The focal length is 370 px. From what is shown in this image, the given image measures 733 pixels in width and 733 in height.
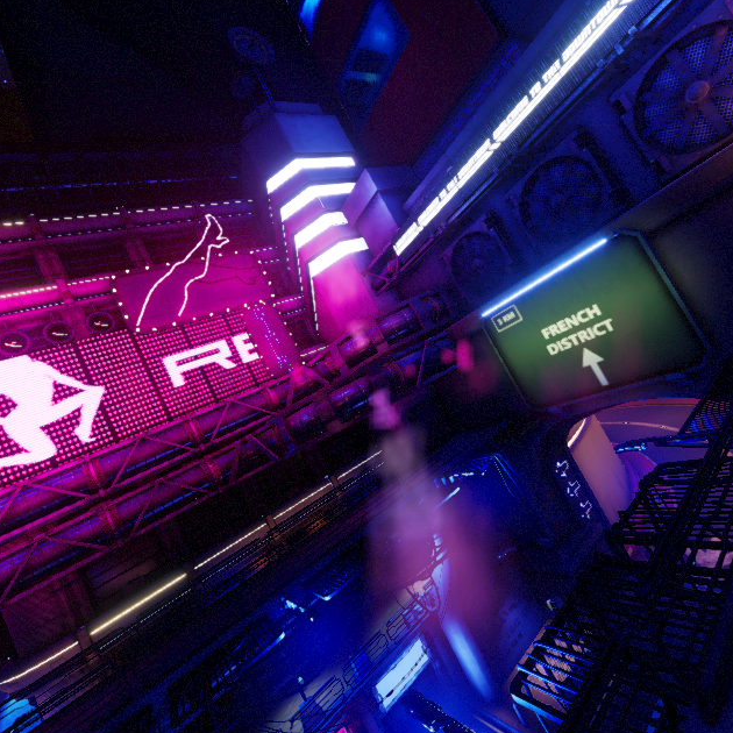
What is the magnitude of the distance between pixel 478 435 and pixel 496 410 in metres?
2.06

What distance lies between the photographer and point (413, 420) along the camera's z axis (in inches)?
920

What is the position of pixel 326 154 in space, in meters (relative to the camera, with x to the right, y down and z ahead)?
(-3.22, -17.25, 30.23)

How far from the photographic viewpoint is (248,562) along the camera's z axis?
2367 cm

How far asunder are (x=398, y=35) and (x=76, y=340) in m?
31.3

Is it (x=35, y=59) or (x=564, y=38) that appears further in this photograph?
(x=35, y=59)

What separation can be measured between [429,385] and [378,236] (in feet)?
36.7

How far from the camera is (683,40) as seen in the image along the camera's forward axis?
41.4 feet

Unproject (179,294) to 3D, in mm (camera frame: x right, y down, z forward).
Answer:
(-12613, -4857, 25294)

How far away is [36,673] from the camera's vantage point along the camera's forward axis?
17.6 metres

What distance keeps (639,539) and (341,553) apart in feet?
32.7

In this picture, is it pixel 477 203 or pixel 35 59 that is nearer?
pixel 477 203

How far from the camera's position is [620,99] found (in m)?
14.1

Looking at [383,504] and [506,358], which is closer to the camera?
[383,504]

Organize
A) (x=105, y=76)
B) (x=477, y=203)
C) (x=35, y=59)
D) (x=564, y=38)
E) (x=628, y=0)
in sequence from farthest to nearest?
(x=105, y=76), (x=35, y=59), (x=477, y=203), (x=564, y=38), (x=628, y=0)

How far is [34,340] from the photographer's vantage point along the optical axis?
73.6 ft

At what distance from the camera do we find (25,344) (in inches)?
874

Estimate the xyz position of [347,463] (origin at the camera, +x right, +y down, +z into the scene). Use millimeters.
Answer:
(-1431, 7385, 28375)

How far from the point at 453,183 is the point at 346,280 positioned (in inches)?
429

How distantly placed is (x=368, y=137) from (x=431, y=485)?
30985mm

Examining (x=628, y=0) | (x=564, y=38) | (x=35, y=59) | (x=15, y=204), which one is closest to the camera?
(x=628, y=0)

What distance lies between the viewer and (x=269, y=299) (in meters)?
28.2

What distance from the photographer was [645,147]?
46.2 ft
